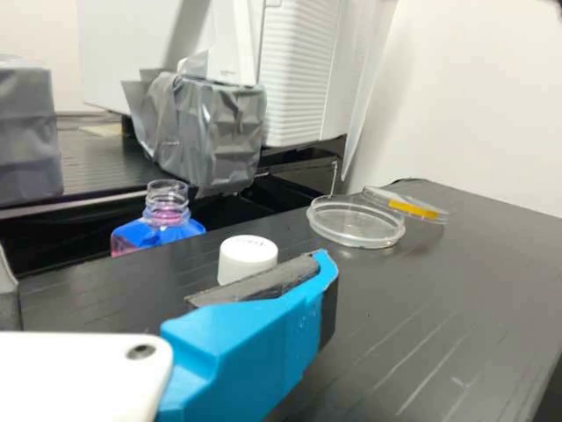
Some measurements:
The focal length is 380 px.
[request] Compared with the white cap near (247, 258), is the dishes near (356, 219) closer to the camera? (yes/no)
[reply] No.
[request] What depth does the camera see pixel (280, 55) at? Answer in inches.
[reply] 18.0 inches.
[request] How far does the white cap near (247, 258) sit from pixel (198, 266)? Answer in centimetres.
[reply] 5.0 centimetres.
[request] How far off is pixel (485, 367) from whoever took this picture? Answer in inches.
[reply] 8.4 inches.
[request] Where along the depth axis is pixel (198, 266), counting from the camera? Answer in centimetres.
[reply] 27.4 centimetres.
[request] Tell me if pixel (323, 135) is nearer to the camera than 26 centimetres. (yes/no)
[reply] No.
